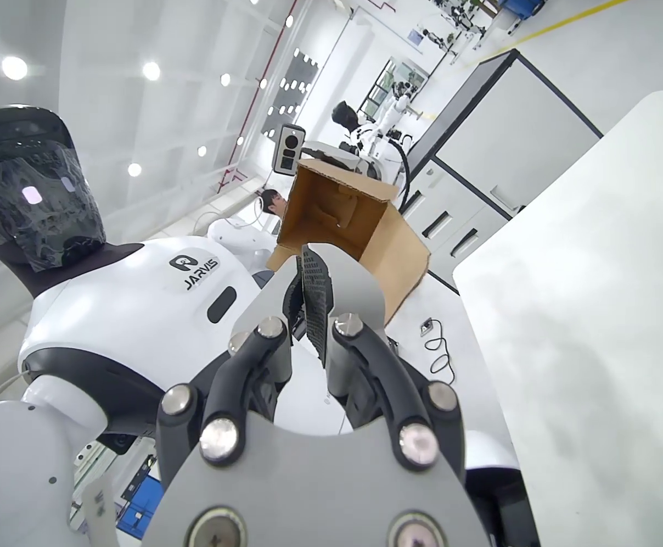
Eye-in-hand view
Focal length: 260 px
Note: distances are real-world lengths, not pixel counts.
How far does the spot at <339, 197> sit from the spot at <31, 328>? Answer: 40.7 cm
Give the depth of the spot at <332, 16> relative to the camera. Answer: 565.0 cm
Who's farther from the camera here, the spot at <365, 294> or the spot at <84, 329>? Answer: The spot at <84, 329>
